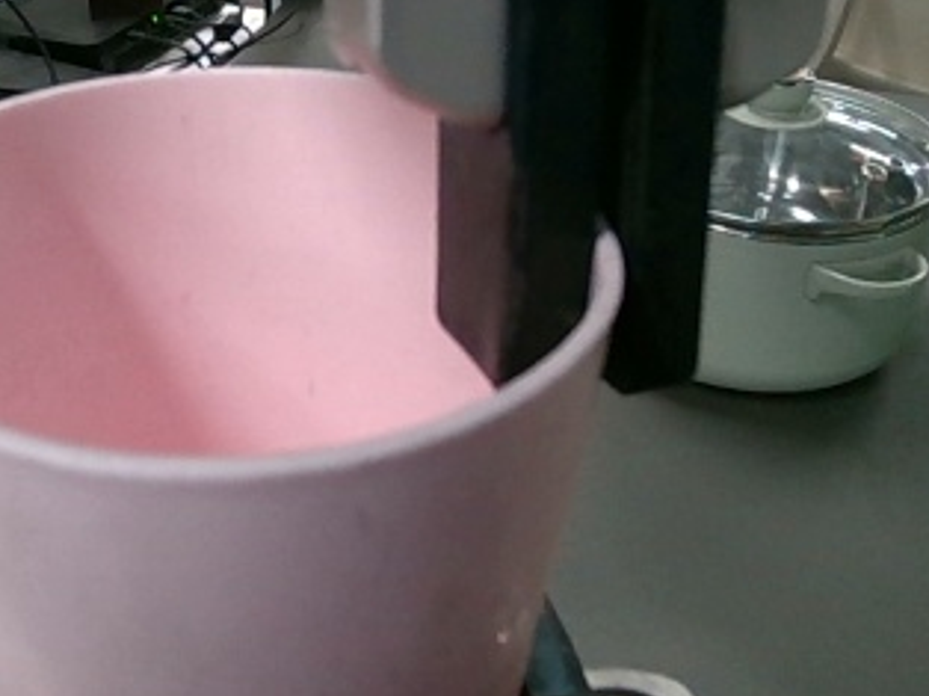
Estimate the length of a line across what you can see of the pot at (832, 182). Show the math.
Physical size ≈ 20.9 cm
Opposite edges: (816, 386), (840, 88)
Size in the image = √((840 - 816)² + (386 - 88)²) = 299 px
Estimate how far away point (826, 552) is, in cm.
65.4
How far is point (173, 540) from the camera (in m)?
0.08
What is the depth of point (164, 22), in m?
1.28
